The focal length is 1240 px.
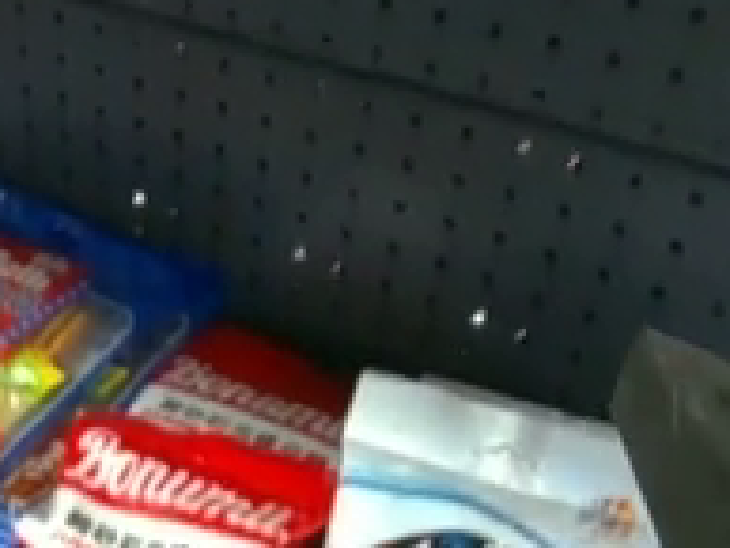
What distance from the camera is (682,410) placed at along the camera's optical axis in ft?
0.408

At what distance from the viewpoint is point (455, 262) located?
64.9 centimetres

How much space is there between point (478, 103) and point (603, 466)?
169mm

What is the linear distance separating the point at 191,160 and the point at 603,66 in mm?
213

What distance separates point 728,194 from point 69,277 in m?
0.317

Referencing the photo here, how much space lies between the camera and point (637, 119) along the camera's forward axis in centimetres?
57.8

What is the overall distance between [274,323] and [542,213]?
0.547 feet

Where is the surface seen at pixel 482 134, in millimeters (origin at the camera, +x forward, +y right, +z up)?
(605, 49, 61)

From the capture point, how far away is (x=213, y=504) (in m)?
0.535

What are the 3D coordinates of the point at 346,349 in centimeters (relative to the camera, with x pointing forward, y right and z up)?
(70.0, -1.1, -4.2)

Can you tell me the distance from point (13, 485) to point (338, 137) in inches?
9.08

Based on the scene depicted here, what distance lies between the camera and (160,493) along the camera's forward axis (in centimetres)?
54.0

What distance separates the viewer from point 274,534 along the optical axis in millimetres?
525

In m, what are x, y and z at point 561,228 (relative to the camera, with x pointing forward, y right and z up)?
(0.618, 0.085, 0.018)

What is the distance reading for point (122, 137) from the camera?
683mm

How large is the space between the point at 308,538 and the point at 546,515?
101mm

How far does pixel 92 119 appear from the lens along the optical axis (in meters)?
0.685

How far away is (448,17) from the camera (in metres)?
0.583
